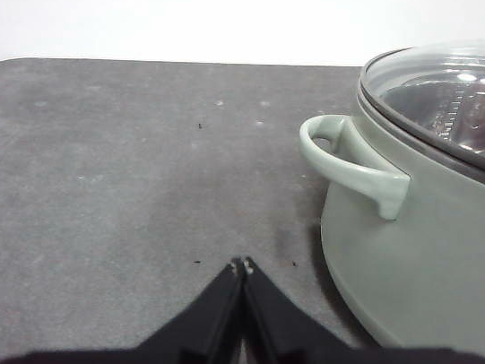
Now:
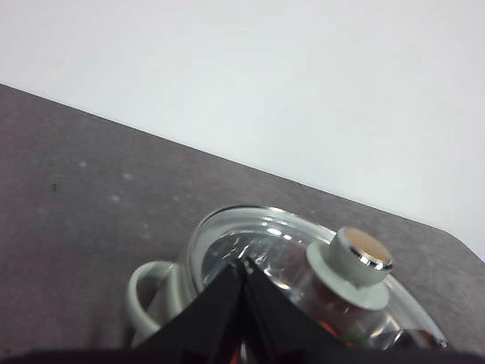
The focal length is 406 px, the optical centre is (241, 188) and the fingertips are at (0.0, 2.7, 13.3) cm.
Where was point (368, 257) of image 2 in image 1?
out of view
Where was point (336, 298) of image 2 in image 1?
out of view
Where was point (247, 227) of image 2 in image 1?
[429, 77]
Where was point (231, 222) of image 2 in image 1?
[404, 72]
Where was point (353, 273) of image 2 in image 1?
out of view
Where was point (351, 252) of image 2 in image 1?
out of view
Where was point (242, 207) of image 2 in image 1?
[413, 52]
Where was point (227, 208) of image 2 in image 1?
[391, 53]
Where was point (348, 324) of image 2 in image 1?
out of view
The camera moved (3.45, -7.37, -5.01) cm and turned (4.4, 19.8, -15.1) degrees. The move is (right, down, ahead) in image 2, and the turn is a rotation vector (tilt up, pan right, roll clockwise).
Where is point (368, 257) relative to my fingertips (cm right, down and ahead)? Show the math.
In image 1: out of view, so can't triangulate
Depth ≈ 28.4 cm
Right of the camera = (x - centre x) * depth / focal length = (368 - 241) * 28.4 / 406 = 8.9 cm
Down from the camera = (y - centre y) * depth / focal length = (257 - 188) * 28.4 / 406 = 4.8 cm
Offset = (right, down, depth) - fingertips = (8.9, 4.8, 28.4) - (0.0, 2.7, 13.3) = (8.9, 2.1, 15.1) cm
Between the fingers? no
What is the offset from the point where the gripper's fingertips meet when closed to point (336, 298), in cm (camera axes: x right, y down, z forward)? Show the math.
In image 1: out of view, so can't triangulate
Depth ≈ 28.6 cm
Right of the camera = (x - centre x) * depth / focal length = (336 - 241) * 28.6 / 406 = 6.7 cm
Down from the camera = (y - centre y) * depth / focal length = (298 - 188) * 28.6 / 406 = 7.7 cm
Offset = (right, down, depth) - fingertips = (6.7, 7.7, 28.6) - (0.0, 2.7, 13.3) = (6.7, 5.0, 15.3) cm
Between the fingers? no
